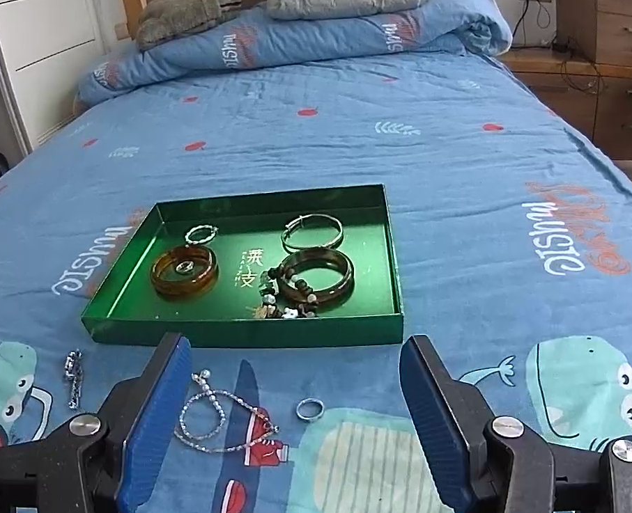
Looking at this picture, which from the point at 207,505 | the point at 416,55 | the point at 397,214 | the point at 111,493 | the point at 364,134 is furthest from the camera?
the point at 416,55

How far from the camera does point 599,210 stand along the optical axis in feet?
1.518

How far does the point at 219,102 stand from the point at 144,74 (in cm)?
52.9

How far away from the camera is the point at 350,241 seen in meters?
0.477

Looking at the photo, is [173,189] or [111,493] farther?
[173,189]

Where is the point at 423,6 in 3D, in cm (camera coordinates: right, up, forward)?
(36.5, 81.6, 121.3)

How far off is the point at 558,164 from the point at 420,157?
0.222 m

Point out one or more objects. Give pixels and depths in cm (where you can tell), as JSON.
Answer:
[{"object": "green tray", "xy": [119, 305], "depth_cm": 42.8}, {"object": "amber bangle", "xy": [185, 273]}, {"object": "beaded chain", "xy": [217, 416]}, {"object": "small silver ring", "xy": [309, 409]}]

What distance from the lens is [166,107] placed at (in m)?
1.099

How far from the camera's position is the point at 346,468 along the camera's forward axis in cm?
27.4

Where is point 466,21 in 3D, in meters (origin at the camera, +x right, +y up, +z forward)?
(0.509, 0.765, 1.206)

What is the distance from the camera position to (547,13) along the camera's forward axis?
60.24 inches

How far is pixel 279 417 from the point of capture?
12.17 inches

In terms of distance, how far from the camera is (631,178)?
55.28 inches

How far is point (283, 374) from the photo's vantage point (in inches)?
13.42

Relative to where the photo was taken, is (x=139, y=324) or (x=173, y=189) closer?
(x=139, y=324)

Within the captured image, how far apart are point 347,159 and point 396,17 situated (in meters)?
0.869

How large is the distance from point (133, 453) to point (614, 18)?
1899 millimetres
